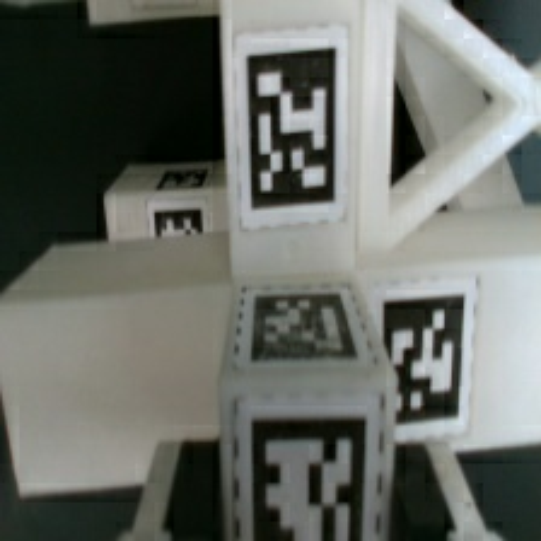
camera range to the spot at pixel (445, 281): 102 millimetres.
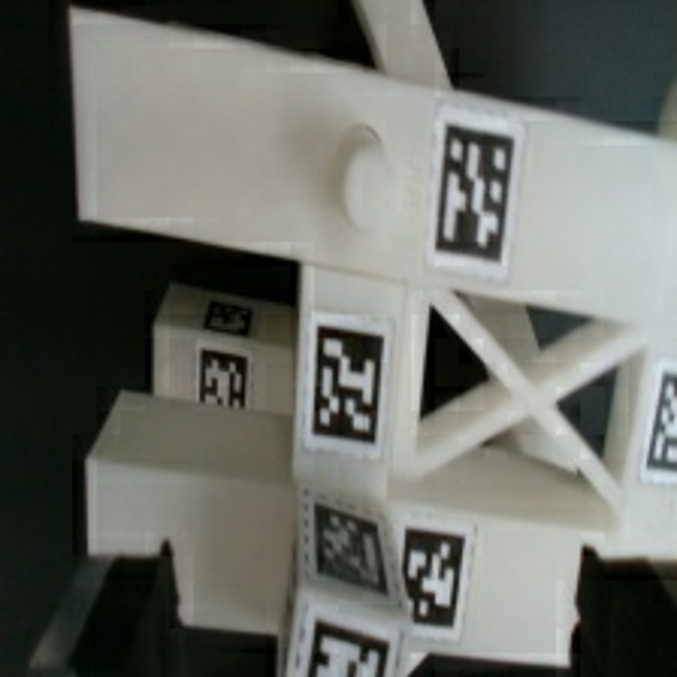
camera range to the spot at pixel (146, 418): 158 millimetres.
